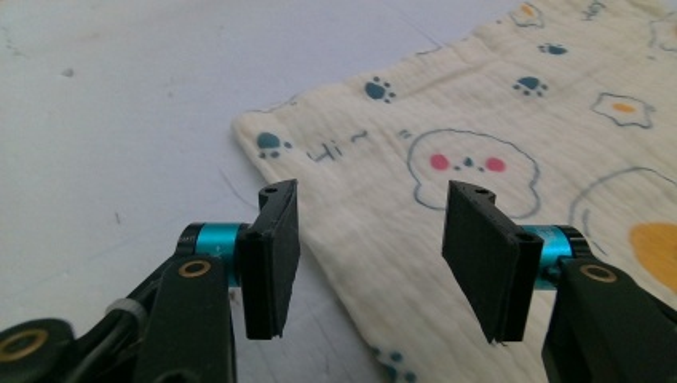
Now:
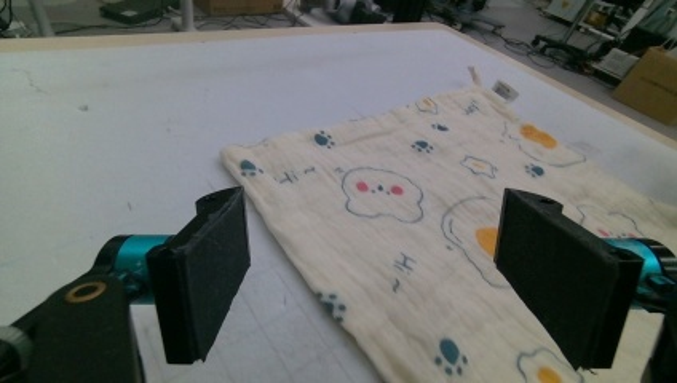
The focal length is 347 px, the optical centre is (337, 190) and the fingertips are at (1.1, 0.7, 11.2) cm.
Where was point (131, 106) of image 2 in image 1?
[125, 64]
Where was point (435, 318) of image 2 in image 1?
out of view
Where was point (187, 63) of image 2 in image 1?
out of view
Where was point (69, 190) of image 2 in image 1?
[46, 198]
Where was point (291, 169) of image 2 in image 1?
[332, 138]
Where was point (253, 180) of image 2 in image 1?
[276, 163]
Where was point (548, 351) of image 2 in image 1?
out of view
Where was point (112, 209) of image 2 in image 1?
[97, 225]
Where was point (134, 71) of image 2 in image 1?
[131, 12]
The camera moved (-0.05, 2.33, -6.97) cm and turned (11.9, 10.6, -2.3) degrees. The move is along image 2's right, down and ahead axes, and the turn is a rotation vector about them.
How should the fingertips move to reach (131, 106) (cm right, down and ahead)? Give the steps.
In image 1: (125, 64)
Lens distortion: small
With the camera's turn undone = (125, 64) rotated by (-11.9, -10.6, 2.3) degrees = (46, 119)
Disparity in x = 46 - 131 = -85 px
Pixels from centre = 46 - 337 = -291 px
Depth = (focal length * move right - pixels from centre * move ahead) / disparity = (347 * (-0.05) - (-291) * (-6.97)) / (-85) = (-17.35 - 2028.27) / (-85) = -2045.62 / (-85) = 24.1 cm
Right of the camera = (x - centre x) * depth / focal length = (131 - 337) * 24.1 / 347 = -14.3 cm
Down from the camera = (y - centre y) * depth / focal length = (106 - 190) * 24.1 / 347 = -5.8 cm
Offset = (right, down, depth) - fingertips = (-14.3, -5.8, 24.1) - (1.1, 0.7, 11.2) = (-15.4, -6.5, 12.9) cm
Between the fingers? no
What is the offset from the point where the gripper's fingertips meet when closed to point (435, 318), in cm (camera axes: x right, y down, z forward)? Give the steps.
In image 1: out of view, so can't triangulate
Depth ~ 17.0 cm
Right of the camera = (x - centre x) * depth / focal length = (435 - 337) * 17.0 / 347 = 4.8 cm
Down from the camera = (y - centre y) * depth / focal length = (318 - 190) * 17.0 / 347 = 6.3 cm
Offset = (right, down, depth) - fingertips = (4.8, 6.3, 17.0) - (1.1, 0.7, 11.2) = (3.7, 5.6, 5.8) cm
Between the fingers? no
